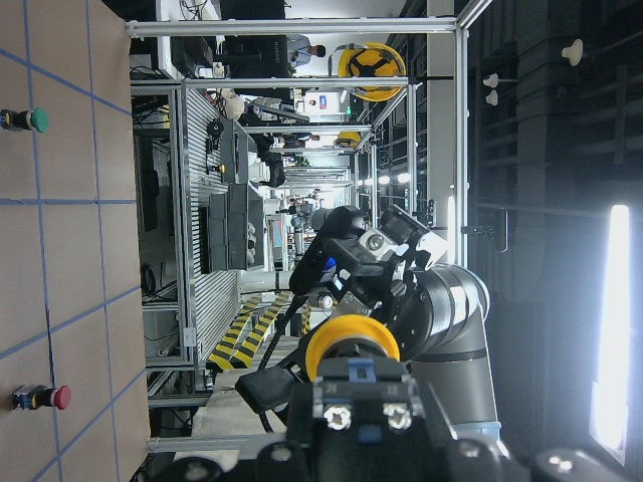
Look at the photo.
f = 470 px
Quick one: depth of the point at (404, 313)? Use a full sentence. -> The point at (404, 313) has a depth from the camera of 12.0 inches.
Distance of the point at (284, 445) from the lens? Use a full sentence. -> Measured from the camera, the point at (284, 445) is 4.5 inches away.
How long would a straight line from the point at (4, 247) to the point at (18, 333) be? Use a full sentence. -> Measured point to point, the point at (4, 247) and the point at (18, 333) are 5.8 inches apart.
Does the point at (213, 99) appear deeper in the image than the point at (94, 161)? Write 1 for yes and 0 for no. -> 1
